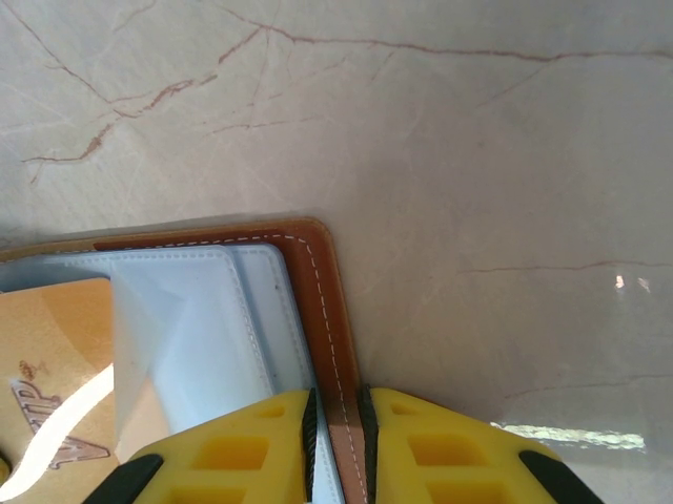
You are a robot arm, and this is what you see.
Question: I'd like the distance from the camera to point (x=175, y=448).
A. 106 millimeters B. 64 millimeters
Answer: B

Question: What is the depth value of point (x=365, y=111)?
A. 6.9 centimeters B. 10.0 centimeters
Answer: A

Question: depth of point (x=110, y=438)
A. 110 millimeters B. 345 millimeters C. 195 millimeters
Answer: A

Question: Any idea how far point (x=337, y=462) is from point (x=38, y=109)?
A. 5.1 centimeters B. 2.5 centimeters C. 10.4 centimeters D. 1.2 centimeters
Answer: C

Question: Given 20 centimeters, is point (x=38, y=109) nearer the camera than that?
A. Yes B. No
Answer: A

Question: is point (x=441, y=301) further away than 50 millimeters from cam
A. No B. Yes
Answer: B

